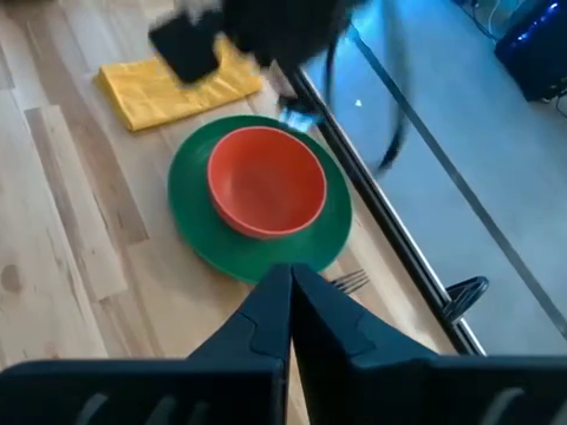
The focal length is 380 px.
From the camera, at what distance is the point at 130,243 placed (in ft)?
1.546

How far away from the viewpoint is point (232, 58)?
0.660 m

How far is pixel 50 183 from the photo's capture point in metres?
0.469

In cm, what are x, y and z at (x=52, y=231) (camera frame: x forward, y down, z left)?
(44.5, 2.4, 28.1)

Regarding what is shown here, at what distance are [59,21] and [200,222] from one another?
0.418 metres

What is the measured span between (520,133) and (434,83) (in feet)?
2.122

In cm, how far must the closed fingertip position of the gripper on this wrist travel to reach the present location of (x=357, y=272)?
47.0

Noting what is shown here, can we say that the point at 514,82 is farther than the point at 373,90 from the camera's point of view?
Yes

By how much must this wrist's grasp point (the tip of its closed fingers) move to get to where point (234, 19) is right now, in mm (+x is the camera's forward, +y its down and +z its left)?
(223, -188, 46)

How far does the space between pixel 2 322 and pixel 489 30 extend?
11.460 ft

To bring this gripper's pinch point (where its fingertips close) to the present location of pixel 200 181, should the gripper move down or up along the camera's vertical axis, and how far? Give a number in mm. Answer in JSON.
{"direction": "up", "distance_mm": 63}

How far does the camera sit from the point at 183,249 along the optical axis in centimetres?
49.4

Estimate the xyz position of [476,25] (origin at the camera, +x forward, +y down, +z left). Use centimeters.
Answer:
(301.9, -142.9, -146.6)

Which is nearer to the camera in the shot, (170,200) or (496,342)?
(170,200)

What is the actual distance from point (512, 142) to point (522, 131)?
171 millimetres

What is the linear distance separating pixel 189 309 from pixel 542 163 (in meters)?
2.692

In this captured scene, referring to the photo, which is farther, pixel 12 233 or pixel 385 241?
pixel 385 241

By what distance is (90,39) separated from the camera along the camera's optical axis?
0.596 metres

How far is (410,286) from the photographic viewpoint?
58.2 cm

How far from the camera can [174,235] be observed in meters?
0.498

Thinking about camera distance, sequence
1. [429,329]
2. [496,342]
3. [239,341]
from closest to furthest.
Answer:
[239,341]
[429,329]
[496,342]

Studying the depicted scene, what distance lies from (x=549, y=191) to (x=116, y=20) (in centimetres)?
256.9

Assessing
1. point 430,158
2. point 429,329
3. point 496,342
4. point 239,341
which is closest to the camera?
point 239,341

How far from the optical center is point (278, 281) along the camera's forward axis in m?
0.091

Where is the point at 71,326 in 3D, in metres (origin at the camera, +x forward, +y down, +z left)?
(0.411, 0.128, 0.238)

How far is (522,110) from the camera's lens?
2.693 m

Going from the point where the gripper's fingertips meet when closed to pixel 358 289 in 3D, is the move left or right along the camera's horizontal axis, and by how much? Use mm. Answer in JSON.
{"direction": "right", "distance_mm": 102}
